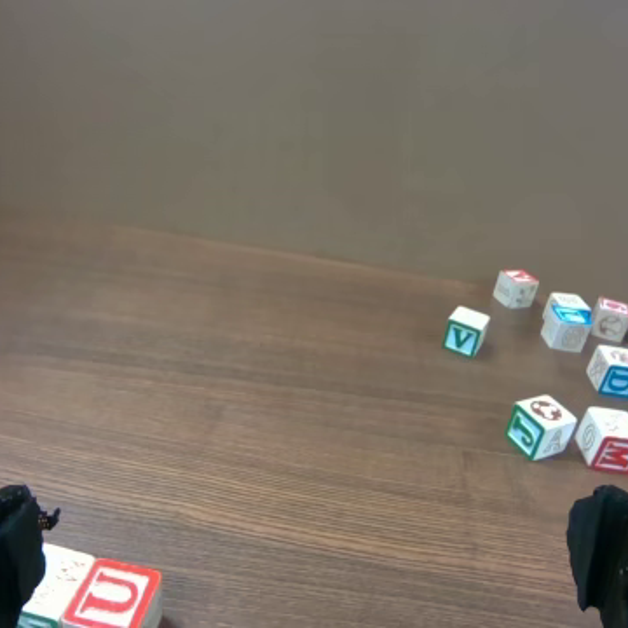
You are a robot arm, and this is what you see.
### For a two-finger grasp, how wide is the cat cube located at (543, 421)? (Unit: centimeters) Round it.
Roughly 4 centimeters

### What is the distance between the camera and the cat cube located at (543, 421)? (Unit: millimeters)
Roughly 372 millimeters

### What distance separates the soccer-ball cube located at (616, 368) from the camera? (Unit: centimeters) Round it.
Roughly 45 centimeters

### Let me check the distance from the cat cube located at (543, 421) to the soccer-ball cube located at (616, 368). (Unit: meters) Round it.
Roughly 0.13 meters

